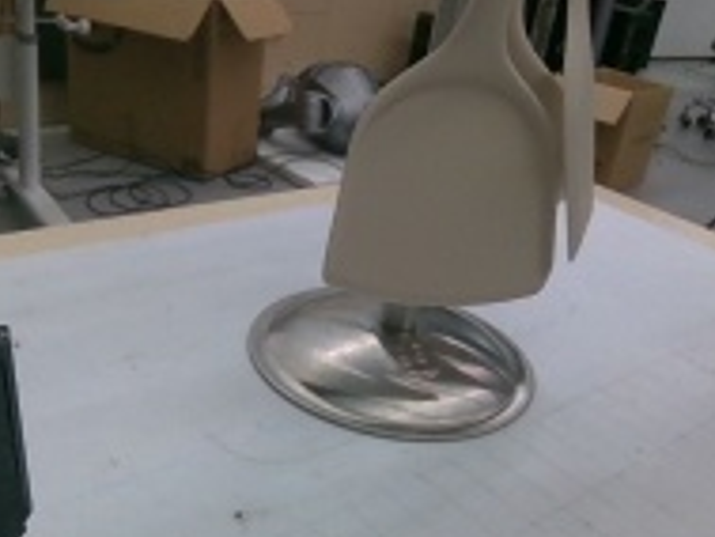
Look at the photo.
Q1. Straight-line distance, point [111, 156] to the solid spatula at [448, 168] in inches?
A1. Roughly 91.5 inches in a straight line.

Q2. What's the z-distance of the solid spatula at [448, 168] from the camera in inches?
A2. It's about 13.0 inches away.

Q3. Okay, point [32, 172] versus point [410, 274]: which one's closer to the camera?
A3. The nearer one is point [410, 274].

